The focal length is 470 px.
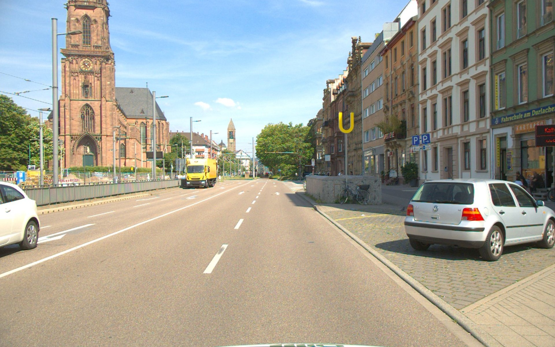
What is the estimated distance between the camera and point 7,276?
6924 millimetres

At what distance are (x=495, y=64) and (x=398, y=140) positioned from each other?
1930 cm

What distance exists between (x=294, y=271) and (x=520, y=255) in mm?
4515

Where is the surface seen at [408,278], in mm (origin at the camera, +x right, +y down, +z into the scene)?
(1861, 1508, 6880)

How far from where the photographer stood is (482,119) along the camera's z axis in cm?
3069

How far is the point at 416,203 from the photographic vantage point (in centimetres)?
908

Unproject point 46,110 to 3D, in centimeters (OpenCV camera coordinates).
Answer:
(-1191, -288, 2357)

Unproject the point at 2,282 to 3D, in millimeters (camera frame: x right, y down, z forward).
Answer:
(-3826, 1462, 6396)

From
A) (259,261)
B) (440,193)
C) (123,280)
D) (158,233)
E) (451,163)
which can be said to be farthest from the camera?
(451,163)

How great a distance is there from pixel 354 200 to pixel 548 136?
377 inches

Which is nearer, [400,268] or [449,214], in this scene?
[400,268]

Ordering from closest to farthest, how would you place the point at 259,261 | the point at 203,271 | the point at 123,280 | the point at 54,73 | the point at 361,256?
the point at 123,280
the point at 203,271
the point at 259,261
the point at 361,256
the point at 54,73

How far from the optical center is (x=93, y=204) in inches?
1036

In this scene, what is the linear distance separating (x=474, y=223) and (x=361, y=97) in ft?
208

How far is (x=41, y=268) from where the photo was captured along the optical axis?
292 inches

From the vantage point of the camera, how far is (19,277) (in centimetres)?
668

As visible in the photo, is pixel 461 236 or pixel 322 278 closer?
pixel 322 278

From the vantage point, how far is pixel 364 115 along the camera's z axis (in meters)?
68.9

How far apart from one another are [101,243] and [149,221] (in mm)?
4615

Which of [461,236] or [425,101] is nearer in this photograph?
[461,236]

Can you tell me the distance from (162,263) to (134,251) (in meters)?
1.55

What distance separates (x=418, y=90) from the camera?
43.4 m

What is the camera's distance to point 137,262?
8.03 m
